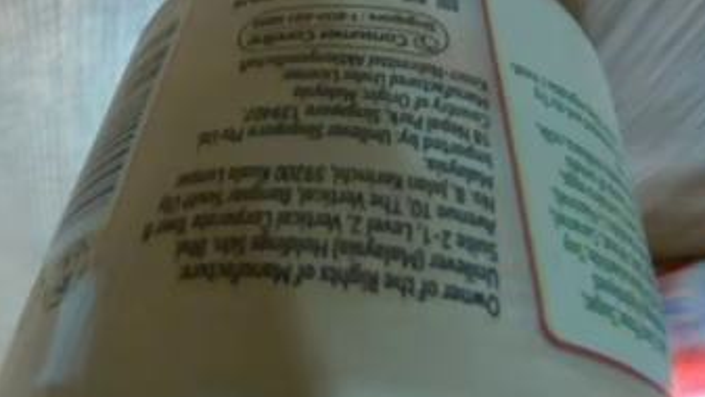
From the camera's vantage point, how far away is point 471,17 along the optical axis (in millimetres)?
72

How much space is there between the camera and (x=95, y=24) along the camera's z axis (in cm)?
11.4

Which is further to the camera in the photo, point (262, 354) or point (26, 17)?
point (26, 17)

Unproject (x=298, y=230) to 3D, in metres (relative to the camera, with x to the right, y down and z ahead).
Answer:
(-0.004, 0.002, 0.053)

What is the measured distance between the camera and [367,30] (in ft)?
0.223

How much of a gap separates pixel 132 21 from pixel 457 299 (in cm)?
8.5

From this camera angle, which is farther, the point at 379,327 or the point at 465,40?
the point at 465,40

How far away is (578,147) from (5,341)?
213 millimetres

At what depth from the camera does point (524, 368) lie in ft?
0.159

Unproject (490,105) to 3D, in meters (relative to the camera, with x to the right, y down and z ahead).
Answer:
(0.013, -0.009, 0.064)

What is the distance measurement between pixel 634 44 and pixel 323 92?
0.051m

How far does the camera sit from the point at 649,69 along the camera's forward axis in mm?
93

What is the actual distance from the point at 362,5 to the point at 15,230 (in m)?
0.136

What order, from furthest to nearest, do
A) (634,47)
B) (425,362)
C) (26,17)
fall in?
1. (26,17)
2. (634,47)
3. (425,362)

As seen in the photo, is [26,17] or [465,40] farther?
[26,17]

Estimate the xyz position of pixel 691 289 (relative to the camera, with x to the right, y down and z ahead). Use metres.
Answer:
(0.057, 0.015, 0.118)

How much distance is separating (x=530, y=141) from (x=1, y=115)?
0.119 m

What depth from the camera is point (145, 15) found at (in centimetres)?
11.0

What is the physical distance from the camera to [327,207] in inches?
2.14

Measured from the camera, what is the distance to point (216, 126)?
0.062m

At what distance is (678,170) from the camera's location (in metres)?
0.103

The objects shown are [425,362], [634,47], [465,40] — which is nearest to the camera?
[425,362]

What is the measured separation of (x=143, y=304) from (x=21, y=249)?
0.469ft
